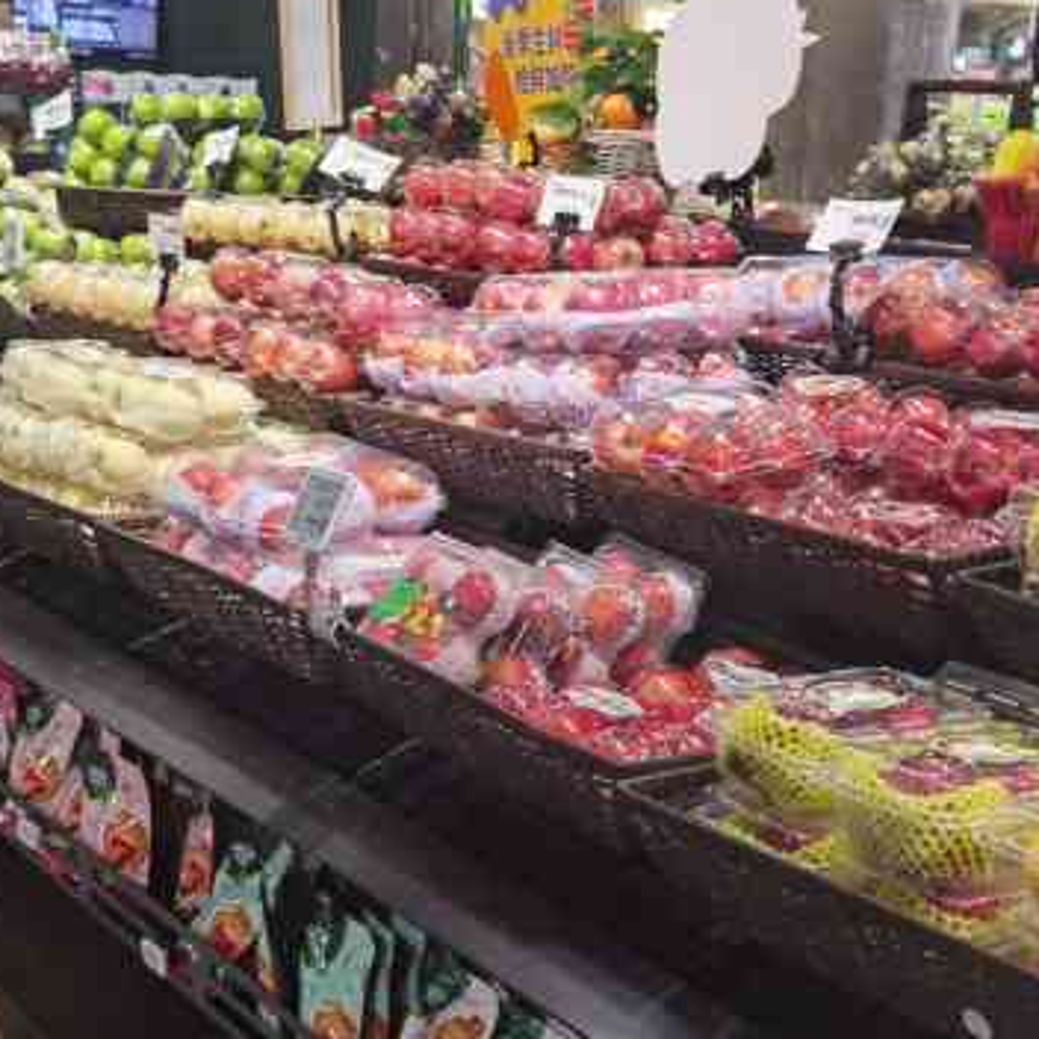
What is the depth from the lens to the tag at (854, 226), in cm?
285.8
